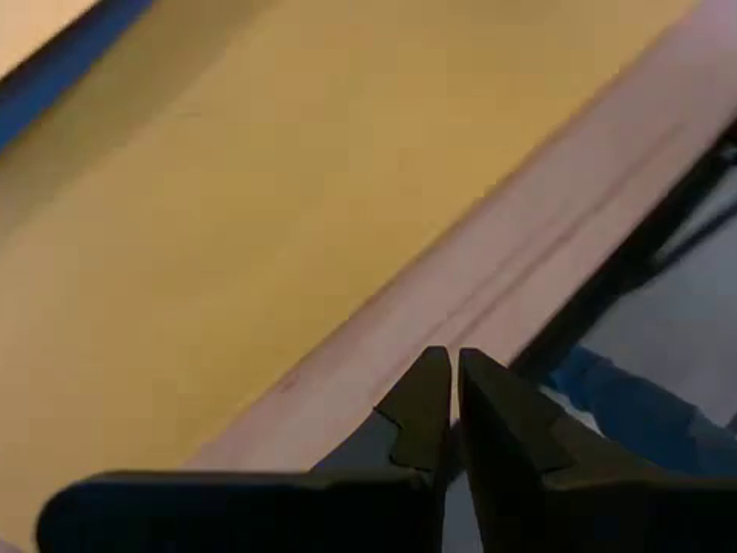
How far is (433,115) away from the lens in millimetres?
176

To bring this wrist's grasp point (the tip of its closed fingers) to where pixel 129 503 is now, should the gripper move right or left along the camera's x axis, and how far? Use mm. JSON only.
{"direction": "left", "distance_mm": 34}

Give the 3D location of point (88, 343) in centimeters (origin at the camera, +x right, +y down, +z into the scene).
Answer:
(-8.5, 2.0, 15.6)

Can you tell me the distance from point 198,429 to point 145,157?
89 millimetres

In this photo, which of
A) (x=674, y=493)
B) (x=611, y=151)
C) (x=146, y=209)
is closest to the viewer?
(x=674, y=493)

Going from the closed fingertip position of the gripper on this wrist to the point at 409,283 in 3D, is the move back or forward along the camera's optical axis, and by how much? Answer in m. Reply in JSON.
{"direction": "forward", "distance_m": 0.076}

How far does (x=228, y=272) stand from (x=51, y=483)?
0.085 meters

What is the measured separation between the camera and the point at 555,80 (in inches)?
7.39

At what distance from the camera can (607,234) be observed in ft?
0.681

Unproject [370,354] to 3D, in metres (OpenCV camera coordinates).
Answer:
(0.001, 0.029, 0.185)

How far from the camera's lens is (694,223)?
219 millimetres

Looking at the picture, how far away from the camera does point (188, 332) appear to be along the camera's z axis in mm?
164

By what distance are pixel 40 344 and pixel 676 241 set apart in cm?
25.0

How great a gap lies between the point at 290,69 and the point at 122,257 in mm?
78

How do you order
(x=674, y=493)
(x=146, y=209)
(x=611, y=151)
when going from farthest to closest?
(x=611, y=151) → (x=146, y=209) → (x=674, y=493)

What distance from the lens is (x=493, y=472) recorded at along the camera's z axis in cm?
7.3

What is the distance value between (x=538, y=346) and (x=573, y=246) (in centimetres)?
4.5

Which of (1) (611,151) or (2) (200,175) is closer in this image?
(2) (200,175)

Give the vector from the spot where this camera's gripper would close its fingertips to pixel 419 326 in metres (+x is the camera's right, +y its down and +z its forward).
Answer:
(0.002, -0.001, 0.081)

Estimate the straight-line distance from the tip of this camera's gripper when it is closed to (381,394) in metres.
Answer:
0.085

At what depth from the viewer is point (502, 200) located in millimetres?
190

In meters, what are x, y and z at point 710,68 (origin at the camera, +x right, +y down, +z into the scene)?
(0.151, -0.092, 0.208)

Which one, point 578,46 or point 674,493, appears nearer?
point 674,493

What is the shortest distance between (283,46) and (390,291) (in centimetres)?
8.8

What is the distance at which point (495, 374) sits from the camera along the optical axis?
8.6cm

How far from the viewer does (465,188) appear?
184mm
